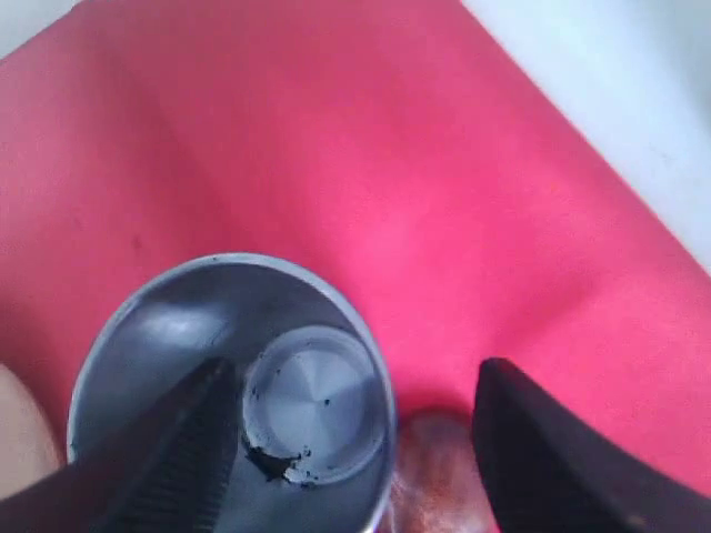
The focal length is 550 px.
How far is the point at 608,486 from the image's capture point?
71 mm

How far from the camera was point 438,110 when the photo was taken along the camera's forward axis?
210 mm

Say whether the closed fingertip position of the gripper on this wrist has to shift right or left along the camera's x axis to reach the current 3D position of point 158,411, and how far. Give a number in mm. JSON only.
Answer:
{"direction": "left", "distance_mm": 34}

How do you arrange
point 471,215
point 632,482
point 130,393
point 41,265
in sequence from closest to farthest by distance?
point 632,482
point 130,393
point 471,215
point 41,265

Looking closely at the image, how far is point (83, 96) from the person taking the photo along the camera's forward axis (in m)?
0.239

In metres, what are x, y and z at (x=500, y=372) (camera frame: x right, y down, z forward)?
(0.029, 0.025, 0.107)

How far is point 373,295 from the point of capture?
20.0cm

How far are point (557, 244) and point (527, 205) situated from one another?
17mm

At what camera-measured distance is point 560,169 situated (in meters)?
0.196

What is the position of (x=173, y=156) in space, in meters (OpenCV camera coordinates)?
(-0.074, -0.036, 0.227)

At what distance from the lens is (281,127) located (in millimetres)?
221

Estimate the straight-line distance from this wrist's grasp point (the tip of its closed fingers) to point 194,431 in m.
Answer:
0.040

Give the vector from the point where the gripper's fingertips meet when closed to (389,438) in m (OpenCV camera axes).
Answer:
(0.006, 0.009, 0.001)

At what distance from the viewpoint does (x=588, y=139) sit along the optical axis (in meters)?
0.208

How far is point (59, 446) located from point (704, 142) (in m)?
0.261

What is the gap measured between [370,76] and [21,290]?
166mm

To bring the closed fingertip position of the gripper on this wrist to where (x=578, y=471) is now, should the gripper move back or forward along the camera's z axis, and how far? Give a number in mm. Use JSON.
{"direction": "back", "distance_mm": 45}

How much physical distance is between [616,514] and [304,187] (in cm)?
16.7

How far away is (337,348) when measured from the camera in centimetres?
20.1

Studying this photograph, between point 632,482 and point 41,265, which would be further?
point 41,265

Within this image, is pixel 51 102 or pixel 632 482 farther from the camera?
pixel 51 102

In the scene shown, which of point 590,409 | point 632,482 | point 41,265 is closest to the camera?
point 632,482

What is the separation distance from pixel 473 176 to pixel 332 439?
0.108 metres

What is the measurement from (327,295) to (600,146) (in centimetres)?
13.7

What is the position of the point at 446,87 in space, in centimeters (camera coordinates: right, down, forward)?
(3.6, -6.1, 21.2)

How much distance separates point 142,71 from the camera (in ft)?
0.777

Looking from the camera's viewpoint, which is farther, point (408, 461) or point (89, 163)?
point (89, 163)
